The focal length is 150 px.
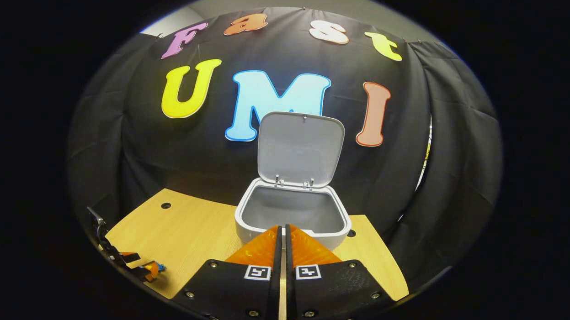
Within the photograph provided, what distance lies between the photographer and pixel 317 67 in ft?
1.39

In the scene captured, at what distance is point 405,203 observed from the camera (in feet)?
1.67

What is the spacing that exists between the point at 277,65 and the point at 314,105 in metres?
0.22

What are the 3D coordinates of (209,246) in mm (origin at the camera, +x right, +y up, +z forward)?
(-259, -334, 367)

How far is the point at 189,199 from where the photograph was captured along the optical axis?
60.3 cm

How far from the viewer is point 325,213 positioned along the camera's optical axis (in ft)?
1.09

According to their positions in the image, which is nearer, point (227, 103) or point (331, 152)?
point (331, 152)

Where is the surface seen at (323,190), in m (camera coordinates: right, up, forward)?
(0.097, -0.087, 0.351)

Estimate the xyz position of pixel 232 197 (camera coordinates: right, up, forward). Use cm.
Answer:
(-23.3, -19.1, 60.3)

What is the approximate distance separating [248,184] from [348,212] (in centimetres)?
50.9

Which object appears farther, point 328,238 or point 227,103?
point 227,103

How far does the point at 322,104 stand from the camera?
18.10 inches

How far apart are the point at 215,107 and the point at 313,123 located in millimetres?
389

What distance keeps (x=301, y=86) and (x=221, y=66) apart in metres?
0.34

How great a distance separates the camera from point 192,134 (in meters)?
0.50

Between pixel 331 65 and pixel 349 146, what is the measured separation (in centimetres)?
36.6

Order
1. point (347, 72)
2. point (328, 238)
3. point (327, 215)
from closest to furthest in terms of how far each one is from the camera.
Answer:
1. point (328, 238)
2. point (327, 215)
3. point (347, 72)

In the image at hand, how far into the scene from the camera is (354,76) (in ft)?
1.40

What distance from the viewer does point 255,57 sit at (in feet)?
1.36

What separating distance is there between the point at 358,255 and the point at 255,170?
1.780 feet

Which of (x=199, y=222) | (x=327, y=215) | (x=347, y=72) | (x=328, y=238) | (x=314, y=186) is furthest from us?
(x=199, y=222)

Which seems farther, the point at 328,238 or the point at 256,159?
the point at 256,159

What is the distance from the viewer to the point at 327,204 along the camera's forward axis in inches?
13.06
